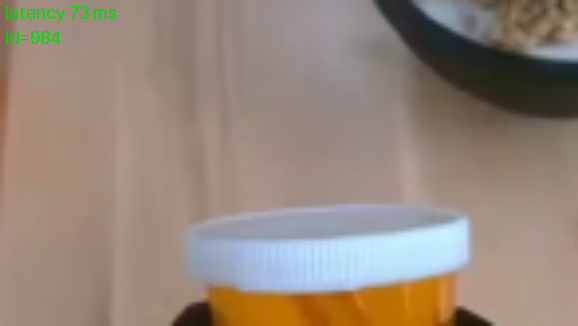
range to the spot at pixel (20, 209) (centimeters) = 20.9
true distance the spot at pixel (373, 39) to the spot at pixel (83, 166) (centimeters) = 10.1
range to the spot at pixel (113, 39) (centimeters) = 21.9
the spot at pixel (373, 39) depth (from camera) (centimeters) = 19.4
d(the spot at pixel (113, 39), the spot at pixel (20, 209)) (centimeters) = 6.5
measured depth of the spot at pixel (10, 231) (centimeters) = 20.8
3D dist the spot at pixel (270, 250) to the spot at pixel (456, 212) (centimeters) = 10.4
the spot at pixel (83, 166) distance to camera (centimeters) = 20.7
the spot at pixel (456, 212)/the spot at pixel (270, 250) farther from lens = spot at pixel (456, 212)
